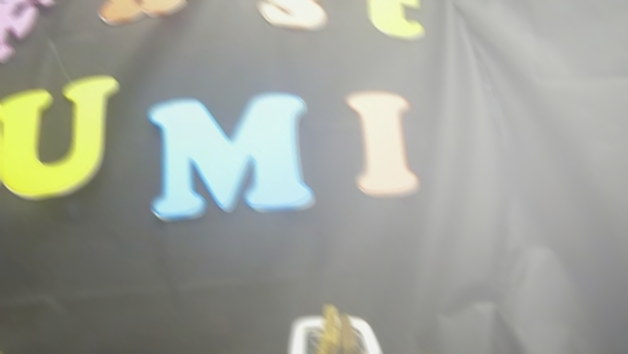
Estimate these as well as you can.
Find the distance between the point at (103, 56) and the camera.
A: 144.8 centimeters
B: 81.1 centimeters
B

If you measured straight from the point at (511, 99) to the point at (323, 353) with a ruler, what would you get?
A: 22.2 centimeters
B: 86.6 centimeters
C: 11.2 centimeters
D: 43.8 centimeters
B

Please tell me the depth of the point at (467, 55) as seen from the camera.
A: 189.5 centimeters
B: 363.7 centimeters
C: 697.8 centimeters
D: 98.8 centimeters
D

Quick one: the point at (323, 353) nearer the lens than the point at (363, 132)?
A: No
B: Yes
B

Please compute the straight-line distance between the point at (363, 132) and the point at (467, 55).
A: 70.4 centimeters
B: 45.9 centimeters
B

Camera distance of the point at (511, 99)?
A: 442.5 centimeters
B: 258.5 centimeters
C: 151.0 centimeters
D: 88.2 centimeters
D

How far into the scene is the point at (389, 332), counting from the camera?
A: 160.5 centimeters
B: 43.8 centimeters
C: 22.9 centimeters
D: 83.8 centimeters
D

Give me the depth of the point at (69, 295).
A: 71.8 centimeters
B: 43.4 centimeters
A

